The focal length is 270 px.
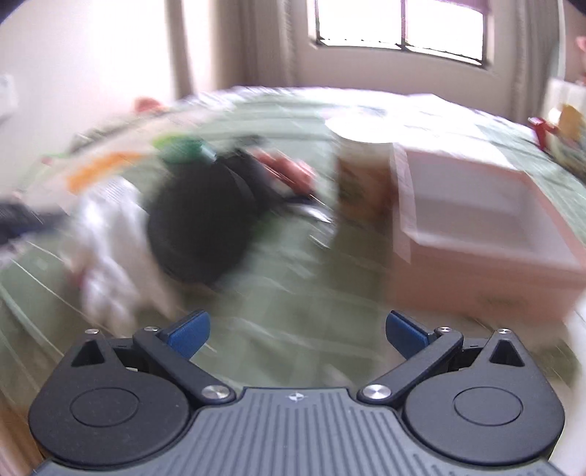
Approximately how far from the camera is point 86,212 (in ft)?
0.63

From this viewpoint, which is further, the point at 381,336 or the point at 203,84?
the point at 203,84

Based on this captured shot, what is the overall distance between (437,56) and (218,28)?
5.374 ft

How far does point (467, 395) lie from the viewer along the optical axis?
4.8cm

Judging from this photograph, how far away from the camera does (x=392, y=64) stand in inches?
63.25

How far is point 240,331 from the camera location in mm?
197

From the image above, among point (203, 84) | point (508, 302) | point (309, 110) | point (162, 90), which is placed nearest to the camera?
point (508, 302)

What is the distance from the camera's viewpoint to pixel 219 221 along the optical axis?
0.739 feet

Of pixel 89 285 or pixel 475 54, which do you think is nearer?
pixel 89 285

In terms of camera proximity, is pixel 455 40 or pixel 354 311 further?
pixel 455 40

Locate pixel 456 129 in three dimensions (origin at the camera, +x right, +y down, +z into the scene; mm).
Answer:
(453, -335, 624)

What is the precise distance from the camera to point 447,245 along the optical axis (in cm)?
16.2

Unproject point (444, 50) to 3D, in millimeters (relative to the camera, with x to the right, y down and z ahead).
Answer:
(1108, -1479, 1427)

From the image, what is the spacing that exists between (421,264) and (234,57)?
7.564 feet

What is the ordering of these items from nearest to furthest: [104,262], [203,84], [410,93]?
1. [104,262]
2. [203,84]
3. [410,93]

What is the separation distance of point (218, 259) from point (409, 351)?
0.16 m

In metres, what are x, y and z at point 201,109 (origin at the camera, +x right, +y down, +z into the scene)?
(-0.355, -0.514, 0.880)

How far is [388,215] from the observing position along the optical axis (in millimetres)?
305

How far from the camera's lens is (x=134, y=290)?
204 mm

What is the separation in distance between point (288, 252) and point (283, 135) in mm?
378

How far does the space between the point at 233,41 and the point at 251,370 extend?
2.35 metres

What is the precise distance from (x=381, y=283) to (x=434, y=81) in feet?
6.83

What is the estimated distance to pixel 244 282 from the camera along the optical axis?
0.24 metres
